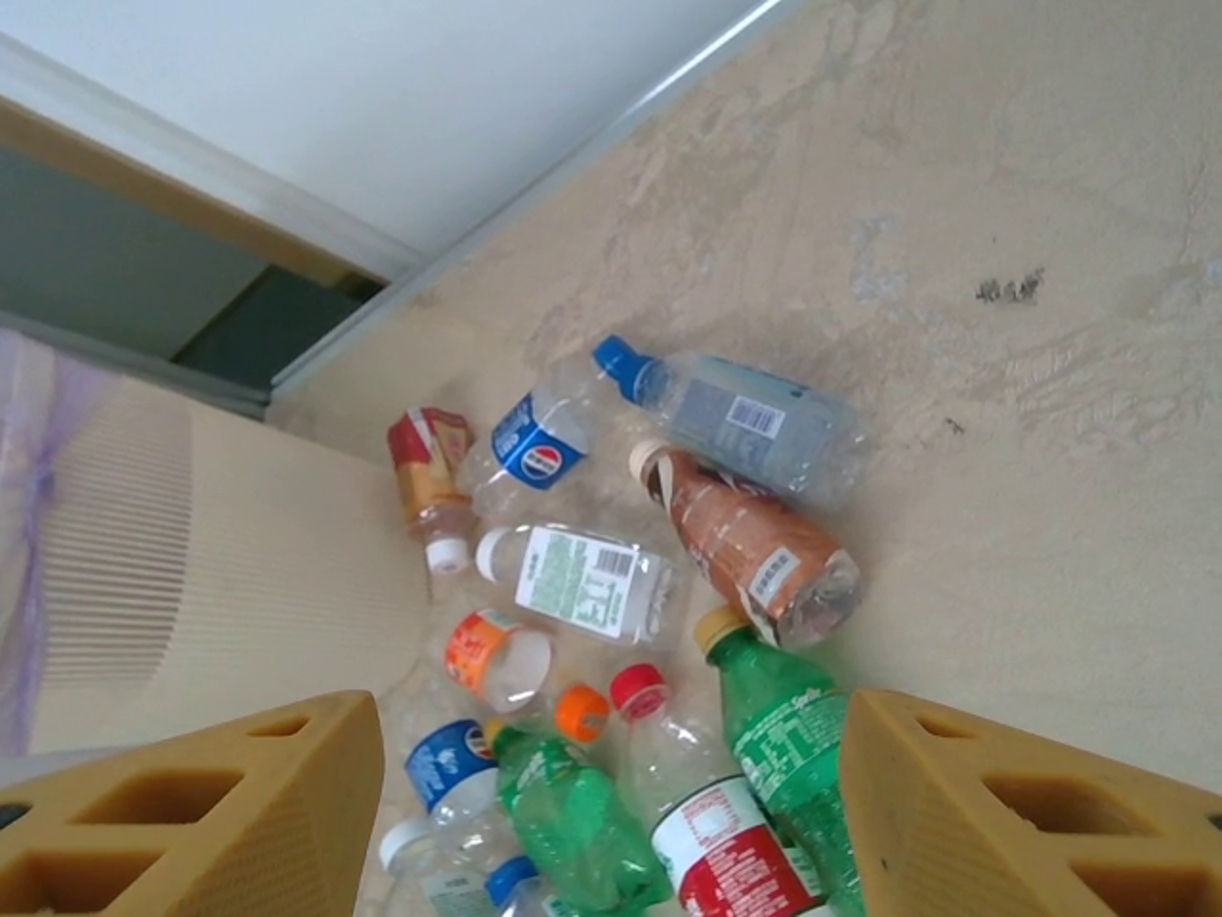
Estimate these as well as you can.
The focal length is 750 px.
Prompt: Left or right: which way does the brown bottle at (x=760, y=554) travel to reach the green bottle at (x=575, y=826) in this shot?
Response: left

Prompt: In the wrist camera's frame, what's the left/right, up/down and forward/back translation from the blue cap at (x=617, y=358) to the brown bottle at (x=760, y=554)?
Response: 6.7 cm right, 11.1 cm down, 12.9 cm back

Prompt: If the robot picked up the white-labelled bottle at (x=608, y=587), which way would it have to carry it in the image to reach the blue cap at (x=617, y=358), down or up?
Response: up

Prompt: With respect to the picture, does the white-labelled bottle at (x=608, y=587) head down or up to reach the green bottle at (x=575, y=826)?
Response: down

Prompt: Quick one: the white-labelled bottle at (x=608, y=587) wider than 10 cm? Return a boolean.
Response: false

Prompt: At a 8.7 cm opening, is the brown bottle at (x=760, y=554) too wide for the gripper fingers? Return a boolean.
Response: false

